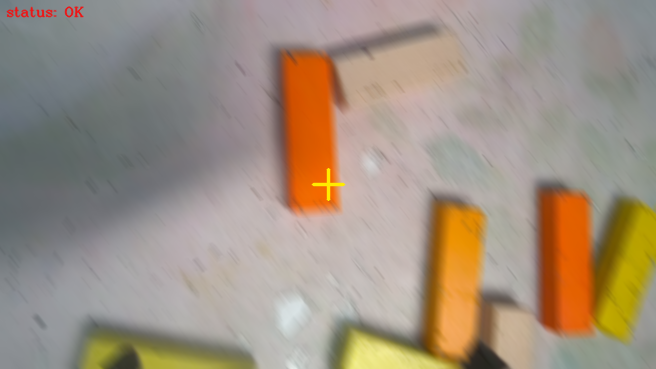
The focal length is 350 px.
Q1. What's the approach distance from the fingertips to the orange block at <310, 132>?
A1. about 127 millimetres

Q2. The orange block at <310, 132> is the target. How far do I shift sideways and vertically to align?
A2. right: 4 millimetres, then up: 2 millimetres

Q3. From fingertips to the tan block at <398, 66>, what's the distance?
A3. about 172 millimetres

